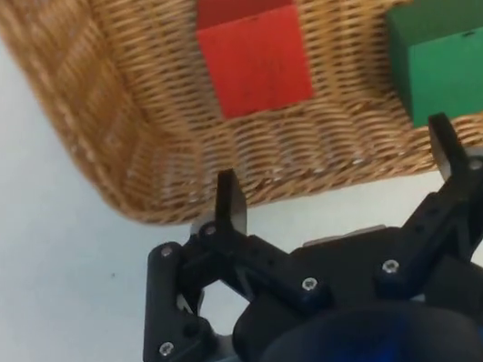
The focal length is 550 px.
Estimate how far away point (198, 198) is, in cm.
34.8
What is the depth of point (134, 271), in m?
0.458
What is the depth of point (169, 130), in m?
0.359
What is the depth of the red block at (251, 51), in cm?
26.9
